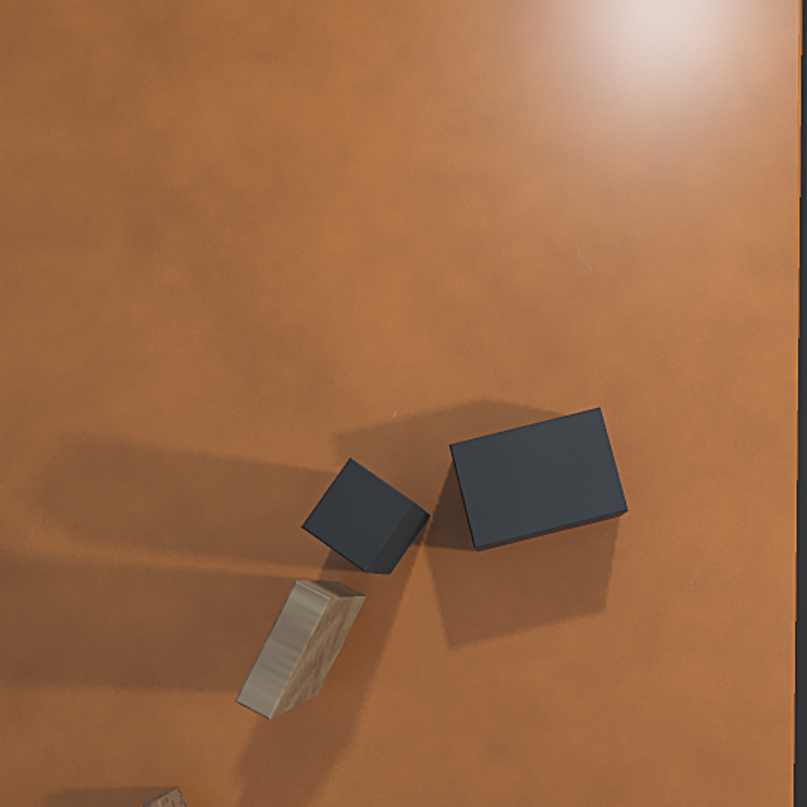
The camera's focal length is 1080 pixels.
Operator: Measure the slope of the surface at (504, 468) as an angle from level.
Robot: roughly 0°
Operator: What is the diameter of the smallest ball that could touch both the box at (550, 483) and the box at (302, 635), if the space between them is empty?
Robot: roughly 5 centimetres
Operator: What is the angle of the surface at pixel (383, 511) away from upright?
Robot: roughly 90°
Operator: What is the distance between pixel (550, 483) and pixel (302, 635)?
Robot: roughly 12 centimetres
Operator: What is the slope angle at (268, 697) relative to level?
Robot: roughly 1°
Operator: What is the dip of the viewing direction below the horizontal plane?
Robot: roughly 79°
